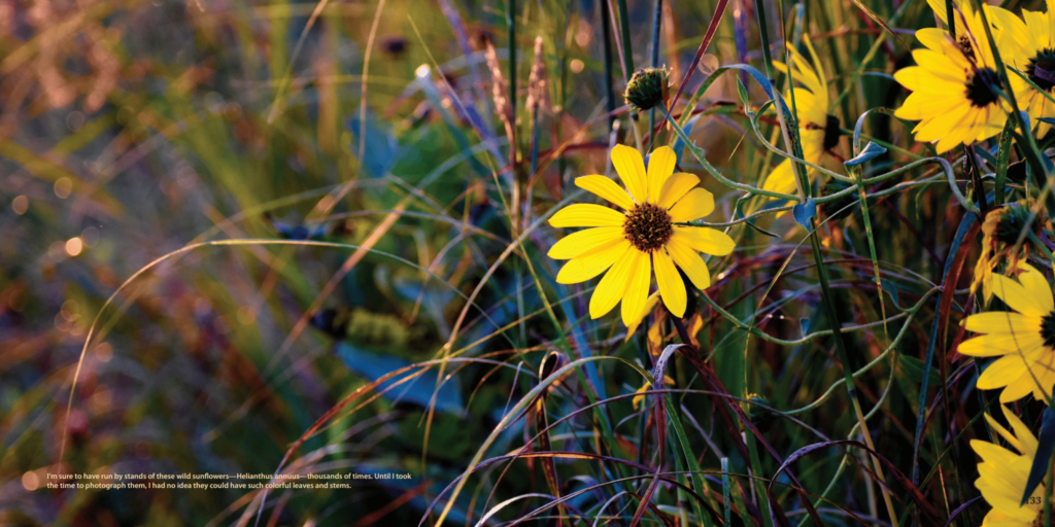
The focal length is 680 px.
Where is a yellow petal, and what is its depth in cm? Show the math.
Pixel: (998, 344)
Opposite edges: (957, 349), (1041, 339)
Apparent size = √((1041 - 957)² + (349 - 339)²) = 85 px
Real size ≈ 2.8 cm
Distance = focal length × real size / apparent size = 680 × 2.8 / 85 = 22.4 cm
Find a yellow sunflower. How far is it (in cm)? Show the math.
Pixel: (640, 235)
Opposite edges: (590, 315), (692, 176)
Apparent size = √((692 - 590)² + (315 - 176)²) = 172 px
Real size ≈ 6.8 cm
Distance = focal length × real size / apparent size = 680 × 6.8 / 172 = 26.9 cm
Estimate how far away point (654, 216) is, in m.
0.27
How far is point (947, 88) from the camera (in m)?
0.24
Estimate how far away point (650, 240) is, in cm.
26.8
